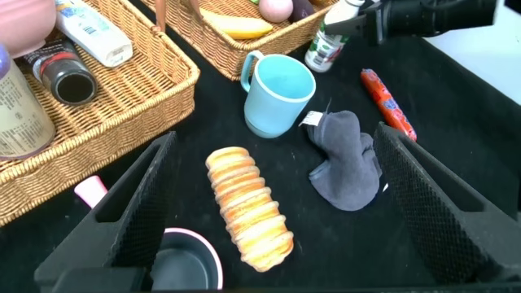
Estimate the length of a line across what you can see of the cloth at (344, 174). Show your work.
True size ≈ 13.8 cm
Endpoints: (341, 112), (347, 210)
Apparent size = √((347 − 341)² + (210 − 112)²) = 98 px
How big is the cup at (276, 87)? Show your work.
True size ≈ 11.2 cm
Endpoints: (269, 137), (282, 55)
Apparent size = √((282 − 269)² + (137 − 55)²) = 83 px
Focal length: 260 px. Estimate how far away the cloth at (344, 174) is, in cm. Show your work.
Depth = focal length × true size / apparent size = 260 × 13.8 / 98 = 36.6 cm
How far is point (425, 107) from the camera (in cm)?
51.9
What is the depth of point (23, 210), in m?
0.256
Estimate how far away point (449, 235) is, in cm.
7.5
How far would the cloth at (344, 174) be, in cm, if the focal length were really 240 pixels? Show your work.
Depth = focal length × true size / apparent size = 240 × 13.8 / 98 = 33.8 cm
